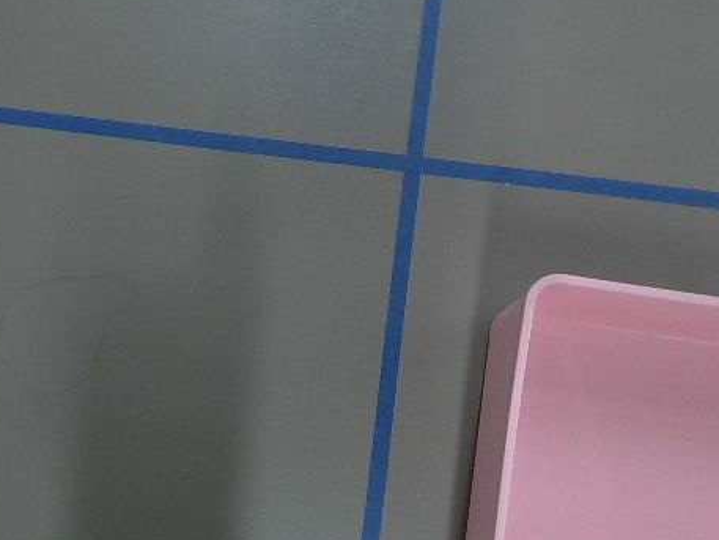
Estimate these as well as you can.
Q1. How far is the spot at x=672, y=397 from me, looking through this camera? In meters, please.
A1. 0.426 meters

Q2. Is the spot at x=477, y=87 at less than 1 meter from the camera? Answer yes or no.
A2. yes

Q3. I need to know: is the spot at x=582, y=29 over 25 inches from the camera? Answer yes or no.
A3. no

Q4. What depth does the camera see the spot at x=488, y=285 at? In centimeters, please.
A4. 43.2 centimeters

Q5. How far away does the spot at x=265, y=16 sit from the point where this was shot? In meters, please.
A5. 0.444 meters

